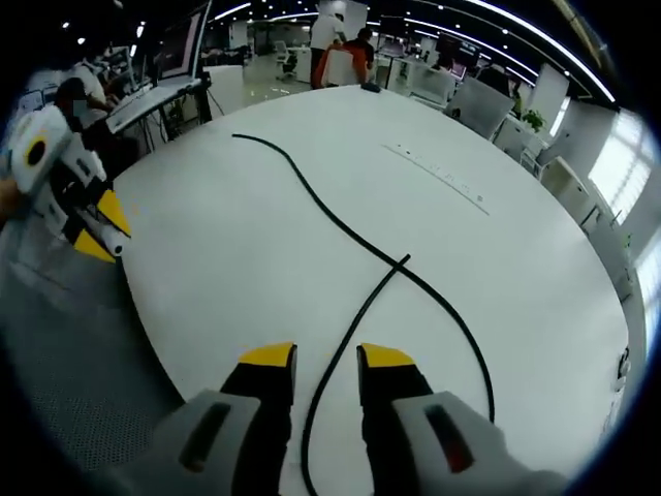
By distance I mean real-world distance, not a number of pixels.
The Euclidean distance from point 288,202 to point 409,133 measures forty-five centimetres.
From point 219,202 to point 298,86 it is four hundred thirty-seven centimetres.
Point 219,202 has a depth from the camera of thirty-two centimetres.
